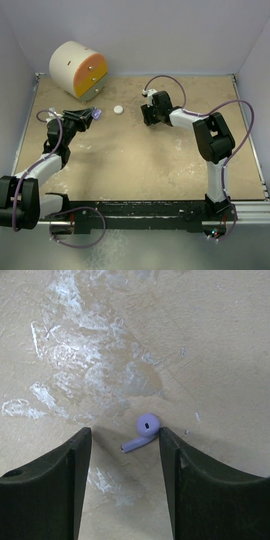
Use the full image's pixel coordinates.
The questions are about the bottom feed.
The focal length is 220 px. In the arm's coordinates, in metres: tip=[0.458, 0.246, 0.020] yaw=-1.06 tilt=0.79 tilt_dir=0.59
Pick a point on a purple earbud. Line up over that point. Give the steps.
Purple earbud: at (146, 424)
Going straight down, the gripper lands at: (125, 430)
Gap right in the picture ~ 0.015 m
Gap up in the picture ~ 0.004 m
Picture right, in the arm's axes = (cos(yaw), sin(yaw)) = (cos(-1.06), sin(-1.06)) = (0.489, -0.872)
Picture up, in the arm's axes = (-sin(yaw), cos(yaw)) = (0.872, 0.489)
Move = gap right * picture right + gap up * picture up = 0.015 * (0.489, -0.872) + 0.004 * (0.872, 0.489) = (0.011, -0.011) m
New position = tip + move = (0.458, 0.246) + (0.011, -0.011) = (0.469, 0.235) m
Distance to move = sqrt(0.011**2 + (-0.011)**2) = 0.016 m
Lined up before moving (within 0.02 m)? 0.016 < 0.02, so yes
